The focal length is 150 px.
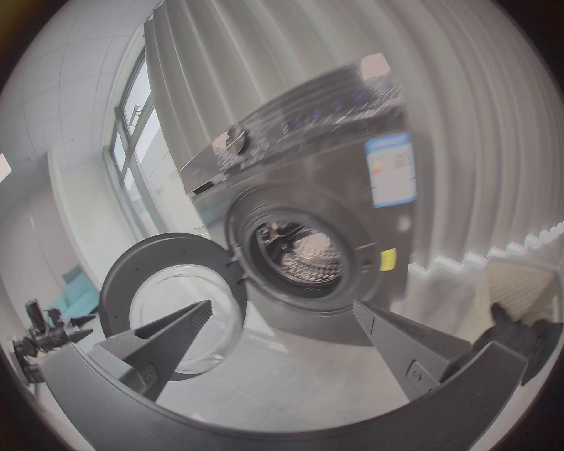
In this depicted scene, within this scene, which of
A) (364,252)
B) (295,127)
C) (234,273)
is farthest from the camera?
(234,273)

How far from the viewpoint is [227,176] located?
1.137ft

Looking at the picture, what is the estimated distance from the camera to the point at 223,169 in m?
0.338

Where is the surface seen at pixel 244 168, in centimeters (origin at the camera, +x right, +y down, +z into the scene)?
(-8.0, -12.5, 31.4)

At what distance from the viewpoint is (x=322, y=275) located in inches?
19.82

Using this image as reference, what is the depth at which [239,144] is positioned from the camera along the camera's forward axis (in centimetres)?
28.7

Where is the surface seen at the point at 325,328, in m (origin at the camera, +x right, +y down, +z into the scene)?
(0.164, 0.390, 0.499)

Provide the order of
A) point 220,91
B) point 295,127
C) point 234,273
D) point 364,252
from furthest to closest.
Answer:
point 220,91
point 234,273
point 364,252
point 295,127

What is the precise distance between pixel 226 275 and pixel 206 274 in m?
0.070

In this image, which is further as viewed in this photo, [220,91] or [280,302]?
[220,91]

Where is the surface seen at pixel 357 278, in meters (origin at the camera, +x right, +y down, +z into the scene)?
(0.185, 0.129, 0.338)

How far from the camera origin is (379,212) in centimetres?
24.4

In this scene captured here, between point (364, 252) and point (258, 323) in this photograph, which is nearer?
point (364, 252)

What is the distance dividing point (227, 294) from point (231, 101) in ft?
2.935

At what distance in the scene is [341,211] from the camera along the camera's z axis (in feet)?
0.908

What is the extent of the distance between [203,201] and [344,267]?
0.441 meters

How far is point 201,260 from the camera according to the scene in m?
0.394

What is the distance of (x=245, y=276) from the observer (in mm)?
506

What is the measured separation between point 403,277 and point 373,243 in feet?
0.395

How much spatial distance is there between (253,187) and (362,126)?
0.244 metres

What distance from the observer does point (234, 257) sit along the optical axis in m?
0.486

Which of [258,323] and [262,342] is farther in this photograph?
[258,323]

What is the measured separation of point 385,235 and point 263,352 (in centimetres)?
75.4
